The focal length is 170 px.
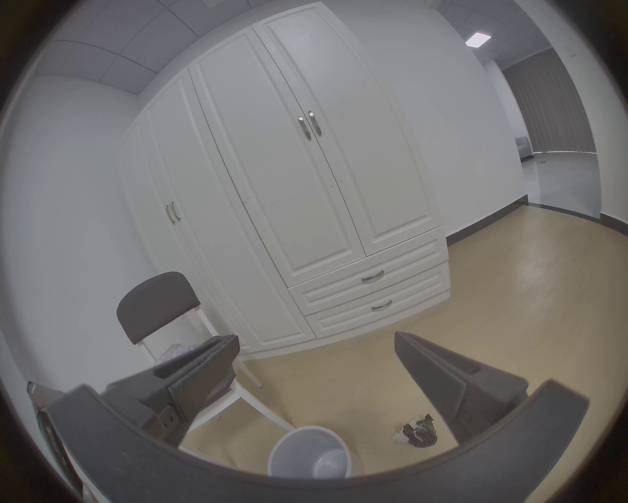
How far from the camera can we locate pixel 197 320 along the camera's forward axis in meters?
0.935

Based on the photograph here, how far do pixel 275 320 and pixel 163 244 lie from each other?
795 millimetres

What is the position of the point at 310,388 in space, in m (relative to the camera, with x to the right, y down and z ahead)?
(-0.019, 0.667, 0.695)

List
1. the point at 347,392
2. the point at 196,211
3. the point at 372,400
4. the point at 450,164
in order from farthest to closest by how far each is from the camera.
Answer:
the point at 450,164, the point at 196,211, the point at 347,392, the point at 372,400

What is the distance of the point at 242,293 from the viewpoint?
0.841 meters

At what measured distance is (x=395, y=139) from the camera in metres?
0.575

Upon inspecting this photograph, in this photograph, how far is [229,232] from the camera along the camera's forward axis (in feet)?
2.425

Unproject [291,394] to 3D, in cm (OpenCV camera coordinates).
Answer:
(-11.3, 71.3, 69.3)

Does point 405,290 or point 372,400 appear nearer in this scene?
point 372,400

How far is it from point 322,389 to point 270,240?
0.743 m

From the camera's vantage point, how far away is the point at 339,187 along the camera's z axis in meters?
0.657

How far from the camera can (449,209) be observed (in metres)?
1.150

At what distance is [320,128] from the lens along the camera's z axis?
58.4cm

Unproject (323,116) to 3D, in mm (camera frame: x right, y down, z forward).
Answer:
(35, -541, 567)

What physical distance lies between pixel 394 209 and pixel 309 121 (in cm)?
50.6

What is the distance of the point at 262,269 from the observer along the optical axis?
78.8cm

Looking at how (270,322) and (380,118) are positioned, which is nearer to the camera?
(380,118)

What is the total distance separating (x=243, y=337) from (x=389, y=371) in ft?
2.750

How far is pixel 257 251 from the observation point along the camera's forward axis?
0.760 m

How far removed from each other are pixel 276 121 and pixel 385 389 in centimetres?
118.3

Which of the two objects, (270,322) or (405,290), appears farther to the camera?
(270,322)

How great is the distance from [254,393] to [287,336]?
1.283 ft

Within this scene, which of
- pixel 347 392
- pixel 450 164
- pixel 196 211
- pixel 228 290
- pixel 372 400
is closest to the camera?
pixel 372 400
